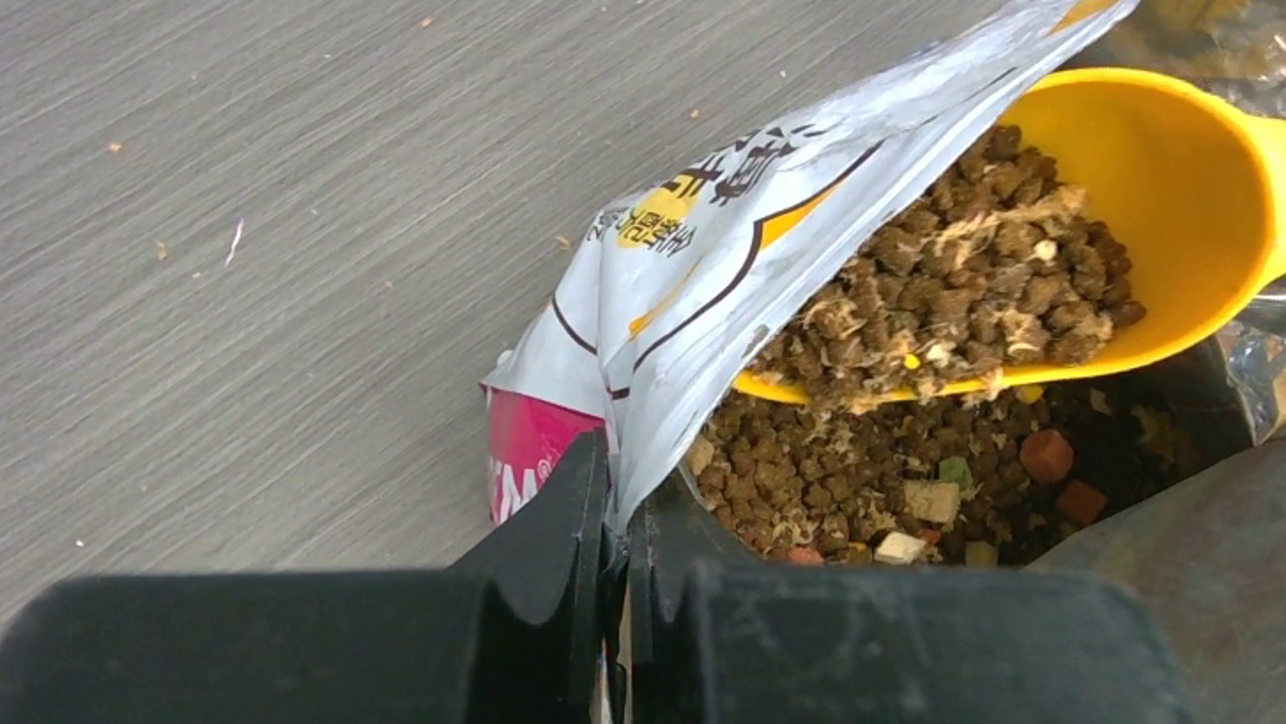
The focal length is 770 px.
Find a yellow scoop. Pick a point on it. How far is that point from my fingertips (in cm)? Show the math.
Where the fingertips would meet: at (610, 452), depth ≈ 14.9 cm
Yellow scoop: at (1235, 193), depth ≈ 13.2 cm
Ahead = object depth - fingertip depth = 13.2 - 14.9 = -1.7 cm
Right of the fingertips ≈ 10.9 cm
Down from the fingertips ≈ -4.7 cm
Total distance = sqrt(ahead^2 + right^2 + down^2) = sqrt((-1.7)^2 + 10.9^2 + (-4.7)^2) = 12.0 cm
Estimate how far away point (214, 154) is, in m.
0.40
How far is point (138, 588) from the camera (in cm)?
3.4
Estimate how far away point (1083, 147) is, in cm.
14.7
